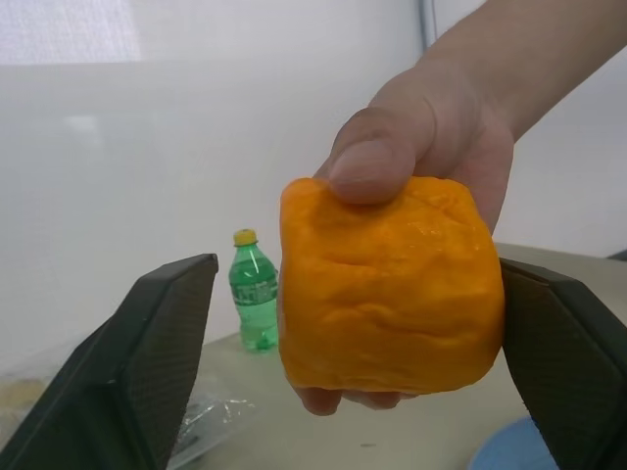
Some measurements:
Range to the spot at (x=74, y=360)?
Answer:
Roughly 6.2cm from the viewpoint.
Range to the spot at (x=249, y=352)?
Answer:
Roughly 53.2cm from the viewpoint.
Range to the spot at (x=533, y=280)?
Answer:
Roughly 8.0cm from the viewpoint.
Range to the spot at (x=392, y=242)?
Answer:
Roughly 8.7cm from the viewpoint.
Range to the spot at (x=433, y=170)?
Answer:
Roughly 14.0cm from the viewpoint.
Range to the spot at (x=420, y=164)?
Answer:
Roughly 13.2cm from the viewpoint.
